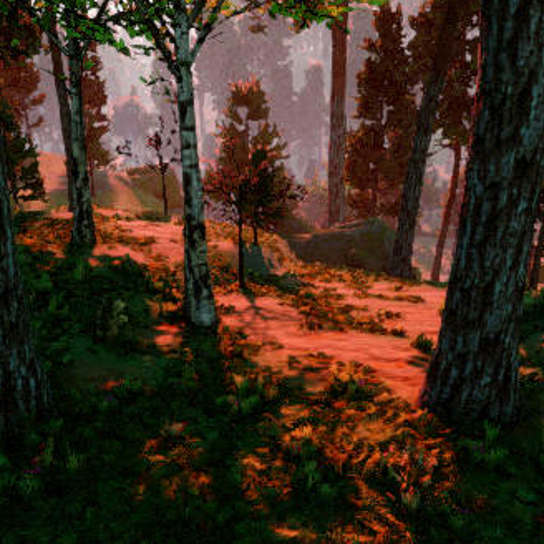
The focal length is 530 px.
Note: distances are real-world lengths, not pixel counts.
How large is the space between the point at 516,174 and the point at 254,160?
14506mm

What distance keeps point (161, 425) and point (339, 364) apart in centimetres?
349

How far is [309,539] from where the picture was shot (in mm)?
4759

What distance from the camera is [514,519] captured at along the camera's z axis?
5071 mm

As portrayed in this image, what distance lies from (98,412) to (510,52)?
21.8ft

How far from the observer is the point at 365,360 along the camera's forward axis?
947 centimetres

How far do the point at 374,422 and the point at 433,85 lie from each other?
16595 mm

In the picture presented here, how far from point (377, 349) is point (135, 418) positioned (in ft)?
16.7

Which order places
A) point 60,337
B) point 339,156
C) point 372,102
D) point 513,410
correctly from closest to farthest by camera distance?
point 513,410, point 60,337, point 339,156, point 372,102

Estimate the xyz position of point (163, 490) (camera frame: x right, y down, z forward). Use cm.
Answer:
(-120, 242, 559)

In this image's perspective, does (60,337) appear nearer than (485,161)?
No

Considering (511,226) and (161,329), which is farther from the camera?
(161,329)

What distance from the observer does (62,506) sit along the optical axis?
518cm

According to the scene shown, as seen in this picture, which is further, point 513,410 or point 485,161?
point 513,410

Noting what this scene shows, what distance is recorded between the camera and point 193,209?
11.0m

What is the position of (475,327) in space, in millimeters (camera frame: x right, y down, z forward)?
(2588, 740, 6701)

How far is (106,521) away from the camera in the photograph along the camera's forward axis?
4.93 meters

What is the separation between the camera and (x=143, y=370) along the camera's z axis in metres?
8.90

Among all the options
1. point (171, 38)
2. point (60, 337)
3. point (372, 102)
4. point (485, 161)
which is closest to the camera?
point (485, 161)

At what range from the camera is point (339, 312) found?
13.0 metres

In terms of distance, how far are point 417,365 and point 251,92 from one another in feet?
144

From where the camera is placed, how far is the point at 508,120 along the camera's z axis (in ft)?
20.4

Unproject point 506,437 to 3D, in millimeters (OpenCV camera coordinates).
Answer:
(3068, 2174, 6665)
